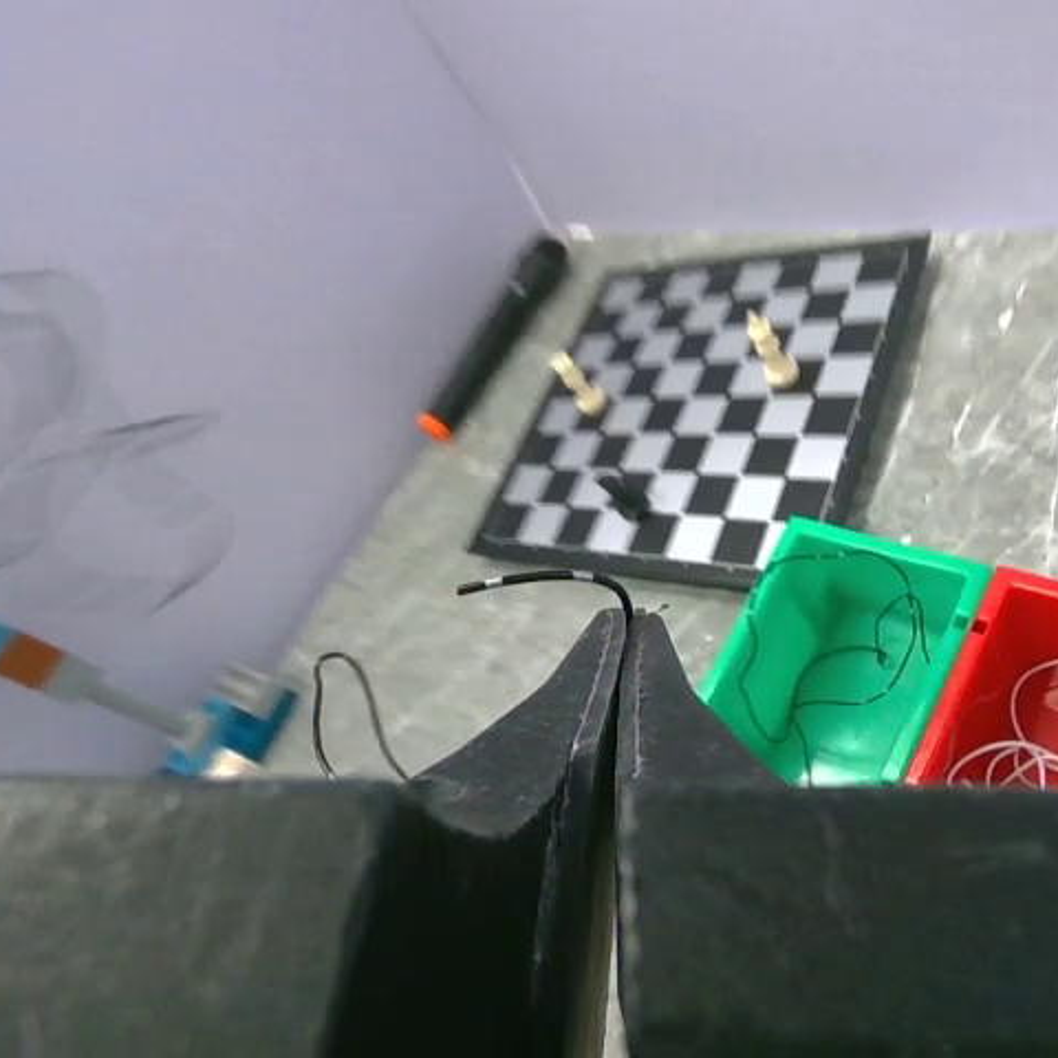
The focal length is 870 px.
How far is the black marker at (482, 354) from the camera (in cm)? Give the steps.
Physical size ≈ 24.0 cm
Opposite edges: (430, 433), (559, 241)
Apparent size = √((559 - 430)² + (433 - 241)²) = 231 px
Depth = focal length · physical size / apparent size = 870 · 24.0 / 231 = 90.4 cm
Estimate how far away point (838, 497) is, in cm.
56.8
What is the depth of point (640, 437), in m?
0.686
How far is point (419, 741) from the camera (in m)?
0.651
